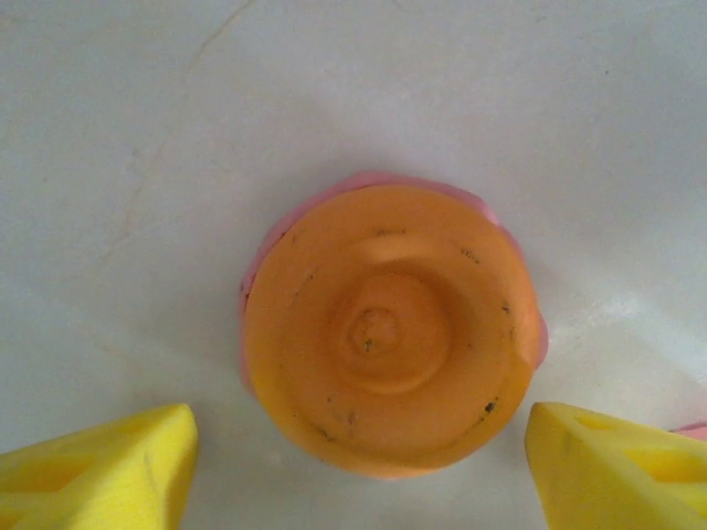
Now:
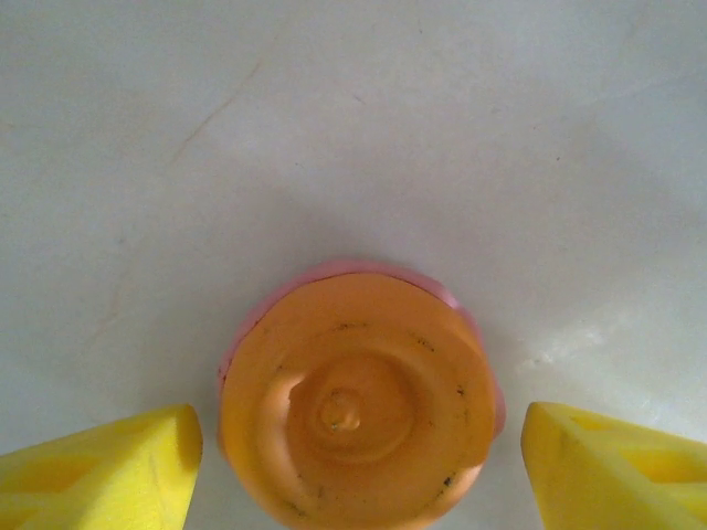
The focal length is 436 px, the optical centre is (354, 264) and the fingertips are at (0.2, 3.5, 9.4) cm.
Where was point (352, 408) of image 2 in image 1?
[386, 328]
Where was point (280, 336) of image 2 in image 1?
[310, 243]
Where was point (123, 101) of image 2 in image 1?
out of view
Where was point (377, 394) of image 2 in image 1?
[412, 315]
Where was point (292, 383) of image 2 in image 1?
[323, 294]
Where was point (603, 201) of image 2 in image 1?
[653, 122]
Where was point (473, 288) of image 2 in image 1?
[514, 211]
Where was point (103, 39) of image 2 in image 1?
out of view
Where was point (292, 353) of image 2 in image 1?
[324, 262]
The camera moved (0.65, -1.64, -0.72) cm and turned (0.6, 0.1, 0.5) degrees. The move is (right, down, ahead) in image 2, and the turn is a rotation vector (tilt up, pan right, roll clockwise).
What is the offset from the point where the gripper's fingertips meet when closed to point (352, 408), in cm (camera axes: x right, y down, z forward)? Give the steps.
Match in image 1: (386, 328)
Lens distortion: small
With the camera's turn undone = (386, 328) rotated by (-0.6, -0.1, -0.5) degrees = (386, 332)
Shift in y = 332 - 408 = -76 px
Pixels from centre = 332 - 264 = 68 px
Depth = (focal length * move down - pixels from centre * move ahead) / shift = (436 * (-1.64) - 68 * (-0.72)) / (-76) = (-715.04 - (-48.96)) / (-76) = -666.08 / (-76) = 8.8 cm
Right of the camera = (x - centre x) * depth / focal length = (352 - 354) * 8.8 / 436 = 0.0 cm
Down from the camera = (y - centre y) * depth / focal length = (408 - 264) * 8.8 / 436 = 2.9 cm
From the fingertips = (right, down, depth) - fingertips = (0.0, 2.9, 8.8) - (0.2, 3.5, 9.4) = (-0.2, -0.6, -0.6) cm
Would the fingertips close on that exact spot? yes
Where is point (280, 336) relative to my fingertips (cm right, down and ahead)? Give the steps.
Match in image 1: (310, 243)
Lens distortion: small
With the camera's turn undone = (310, 243) rotated by (-0.6, -0.1, -0.5) degrees = (309, 248)
Shift in y = 248 - 336 = -88 px
Pixels from centre = 248 - 264 = -16 px
Depth = (focal length * move down - pixels from centre * move ahead) / shift = (436 * (-1.64) - (-16) * (-0.72)) / (-88) = (-715.04 - 11.52) / (-88) = -726.56 / (-88) = 8.3 cm
Right of the camera = (x - centre x) * depth / focal length = (280 - 354) * 8.3 / 436 = -1.4 cm
Down from the camera = (y - centre y) * depth / focal length = (336 - 264) * 8.3 / 436 = 1.4 cm
From the fingertips = (right, down, depth) - fingertips = (-1.4, 1.4, 8.3) - (0.2, 3.5, 9.4) = (-1.6, -2.1, -1.1) cm
Would the fingertips close on that exact spot? no
